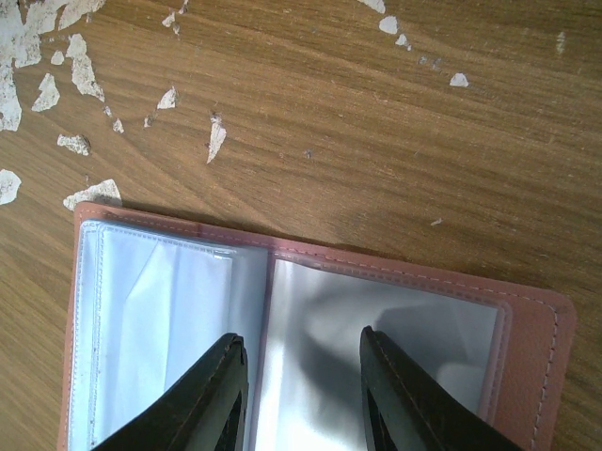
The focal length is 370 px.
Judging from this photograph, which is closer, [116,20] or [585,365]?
[585,365]

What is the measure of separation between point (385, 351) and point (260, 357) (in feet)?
0.148

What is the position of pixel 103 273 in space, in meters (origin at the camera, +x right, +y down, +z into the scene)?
(-0.066, 0.016, 0.122)

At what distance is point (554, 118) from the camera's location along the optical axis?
3.17 inches

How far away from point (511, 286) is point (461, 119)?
41mm

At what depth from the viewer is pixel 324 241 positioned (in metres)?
0.104

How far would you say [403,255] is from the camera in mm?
95

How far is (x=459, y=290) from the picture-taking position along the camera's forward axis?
0.090 metres

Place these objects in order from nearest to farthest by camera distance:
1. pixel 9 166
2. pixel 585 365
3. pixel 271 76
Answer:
1. pixel 585 365
2. pixel 271 76
3. pixel 9 166

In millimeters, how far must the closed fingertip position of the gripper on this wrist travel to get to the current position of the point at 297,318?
12

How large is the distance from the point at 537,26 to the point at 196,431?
10.7 cm

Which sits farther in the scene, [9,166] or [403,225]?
[9,166]

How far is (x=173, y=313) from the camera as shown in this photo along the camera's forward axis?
109 millimetres

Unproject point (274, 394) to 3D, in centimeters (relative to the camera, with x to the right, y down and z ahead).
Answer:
(-0.8, 5.0, 10.9)

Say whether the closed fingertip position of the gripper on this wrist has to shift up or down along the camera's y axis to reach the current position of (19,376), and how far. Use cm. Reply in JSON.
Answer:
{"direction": "down", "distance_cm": 3.7}

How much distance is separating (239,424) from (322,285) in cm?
4.1

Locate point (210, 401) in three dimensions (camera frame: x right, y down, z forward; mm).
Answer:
(-17, 32, 67)

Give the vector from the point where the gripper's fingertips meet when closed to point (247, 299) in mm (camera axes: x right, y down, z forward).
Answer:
(-16, -12, 9)

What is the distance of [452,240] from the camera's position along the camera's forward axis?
0.090 m

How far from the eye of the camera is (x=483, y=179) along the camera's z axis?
0.087m

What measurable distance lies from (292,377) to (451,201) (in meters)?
0.066

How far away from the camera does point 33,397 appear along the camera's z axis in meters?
0.166

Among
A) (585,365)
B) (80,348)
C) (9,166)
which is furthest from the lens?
(9,166)

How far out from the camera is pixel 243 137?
0.113m

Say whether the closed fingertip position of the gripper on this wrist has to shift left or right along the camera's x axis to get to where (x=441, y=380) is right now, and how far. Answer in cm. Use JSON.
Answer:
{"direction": "right", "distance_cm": 3.4}

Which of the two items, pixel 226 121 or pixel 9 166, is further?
pixel 9 166

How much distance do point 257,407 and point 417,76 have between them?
0.104m
